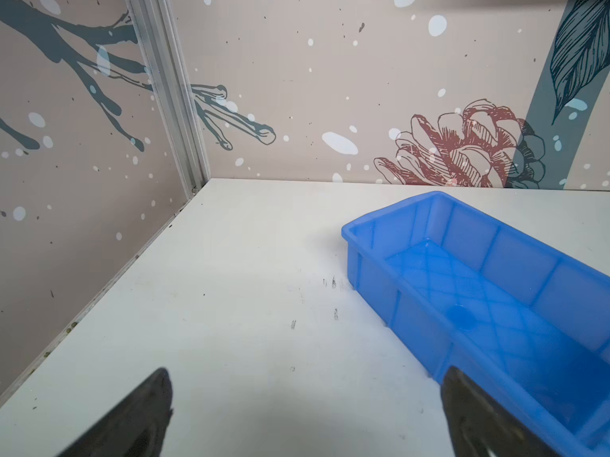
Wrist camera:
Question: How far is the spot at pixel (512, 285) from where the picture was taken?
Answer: approximately 24.5 cm

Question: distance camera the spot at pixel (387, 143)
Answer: approximately 45.1 cm

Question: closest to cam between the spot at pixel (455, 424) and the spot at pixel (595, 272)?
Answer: the spot at pixel (455, 424)

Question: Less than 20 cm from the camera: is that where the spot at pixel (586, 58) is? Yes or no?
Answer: no

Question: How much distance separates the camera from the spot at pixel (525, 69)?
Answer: approximately 37.5 cm

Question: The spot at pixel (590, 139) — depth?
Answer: approximately 40.5 cm

